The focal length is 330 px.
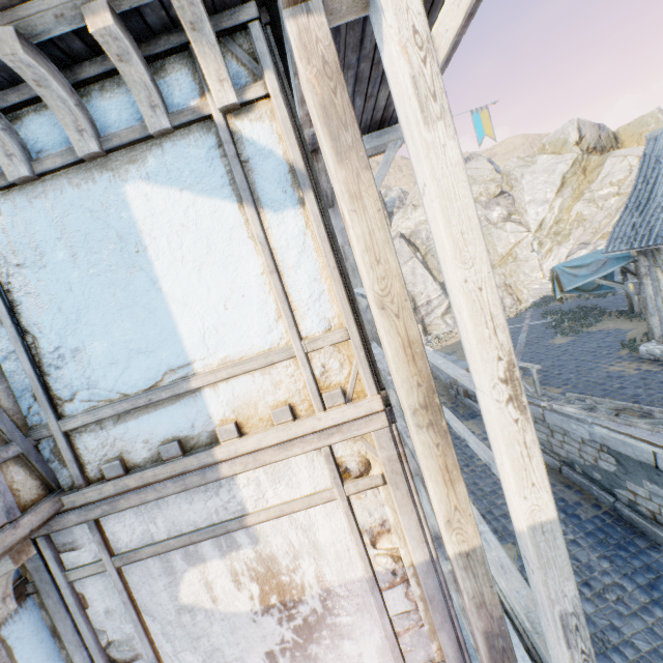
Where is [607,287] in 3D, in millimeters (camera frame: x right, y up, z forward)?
(11659, 1859, 14000)

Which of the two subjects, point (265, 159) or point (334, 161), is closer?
point (334, 161)

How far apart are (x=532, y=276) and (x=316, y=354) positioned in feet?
105

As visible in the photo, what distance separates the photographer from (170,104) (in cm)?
232

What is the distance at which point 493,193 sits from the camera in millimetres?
34594

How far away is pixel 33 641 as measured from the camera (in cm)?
269

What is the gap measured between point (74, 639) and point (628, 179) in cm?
3462

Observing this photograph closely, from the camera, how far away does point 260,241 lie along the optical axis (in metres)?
2.40

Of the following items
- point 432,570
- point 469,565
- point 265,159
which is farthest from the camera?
point 432,570

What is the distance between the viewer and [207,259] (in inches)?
96.6

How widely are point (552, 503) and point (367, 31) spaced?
4.09m

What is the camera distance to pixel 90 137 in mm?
2242

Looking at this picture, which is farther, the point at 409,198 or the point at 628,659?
the point at 409,198

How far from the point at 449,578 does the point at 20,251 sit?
5.59m

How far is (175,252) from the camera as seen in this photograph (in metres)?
2.45

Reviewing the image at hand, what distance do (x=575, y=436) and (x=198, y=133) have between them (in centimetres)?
1031

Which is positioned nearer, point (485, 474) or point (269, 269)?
point (269, 269)

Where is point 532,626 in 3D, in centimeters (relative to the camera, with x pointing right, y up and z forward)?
(204, -298, 335)

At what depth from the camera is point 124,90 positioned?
231 centimetres

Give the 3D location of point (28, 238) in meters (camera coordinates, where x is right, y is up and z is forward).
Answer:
(-2.22, 0.68, 2.42)

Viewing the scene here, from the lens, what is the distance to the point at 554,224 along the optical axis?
28.4 meters

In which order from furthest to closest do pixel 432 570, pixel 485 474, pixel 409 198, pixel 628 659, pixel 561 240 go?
pixel 409 198 → pixel 561 240 → pixel 485 474 → pixel 628 659 → pixel 432 570

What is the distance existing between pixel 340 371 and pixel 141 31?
2644 millimetres
